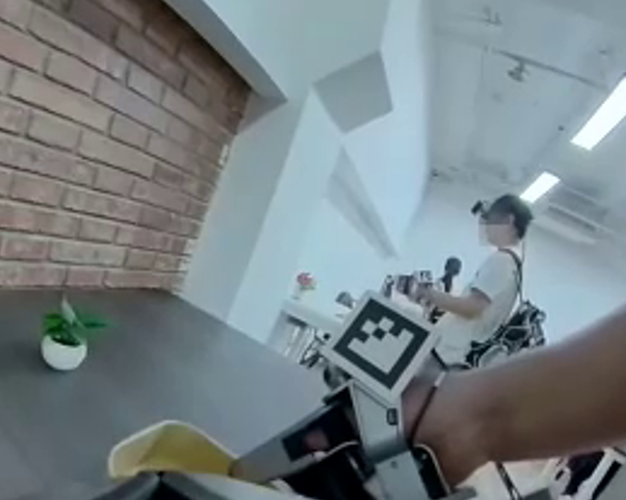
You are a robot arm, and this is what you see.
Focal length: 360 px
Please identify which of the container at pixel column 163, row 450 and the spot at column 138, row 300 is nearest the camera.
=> The container at pixel column 163, row 450.
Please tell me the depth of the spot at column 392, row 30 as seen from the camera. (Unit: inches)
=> 43.2 in.
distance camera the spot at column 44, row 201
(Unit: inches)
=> 22.4 in.
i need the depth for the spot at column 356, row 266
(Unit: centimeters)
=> 378.6 cm.
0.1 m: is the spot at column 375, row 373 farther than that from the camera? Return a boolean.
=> True
